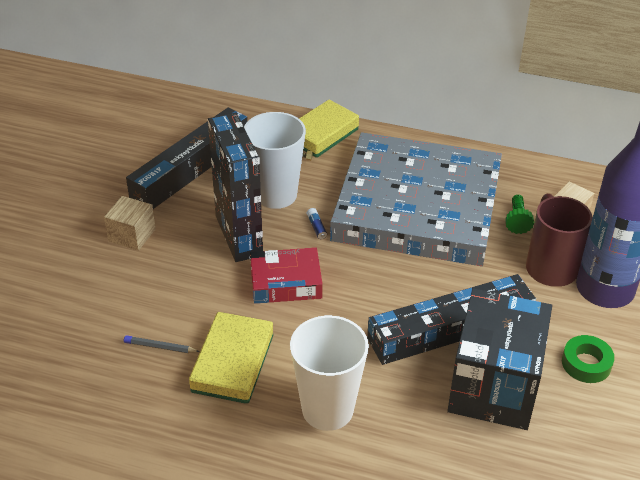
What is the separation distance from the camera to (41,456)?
3.710ft

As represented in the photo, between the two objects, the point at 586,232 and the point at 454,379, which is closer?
the point at 454,379

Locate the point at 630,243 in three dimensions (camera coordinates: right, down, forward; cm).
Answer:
(37.1, 0.4, 122.1)

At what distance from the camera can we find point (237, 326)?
1.24 meters

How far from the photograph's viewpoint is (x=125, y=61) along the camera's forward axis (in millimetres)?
3156

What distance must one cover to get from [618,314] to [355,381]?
1.289 feet

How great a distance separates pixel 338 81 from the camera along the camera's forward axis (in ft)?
10.13

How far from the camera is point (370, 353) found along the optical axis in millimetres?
1242

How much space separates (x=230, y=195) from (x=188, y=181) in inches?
8.19

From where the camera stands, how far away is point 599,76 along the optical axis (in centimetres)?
305.5

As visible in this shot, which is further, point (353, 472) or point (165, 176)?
point (165, 176)

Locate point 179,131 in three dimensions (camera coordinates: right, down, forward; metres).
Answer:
(-0.214, -0.165, 1.557)

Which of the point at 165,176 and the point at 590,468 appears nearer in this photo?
the point at 590,468

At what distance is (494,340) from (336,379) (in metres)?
0.19

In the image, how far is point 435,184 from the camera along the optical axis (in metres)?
1.42

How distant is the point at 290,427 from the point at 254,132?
43.8cm

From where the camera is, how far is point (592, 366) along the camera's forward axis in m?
1.21
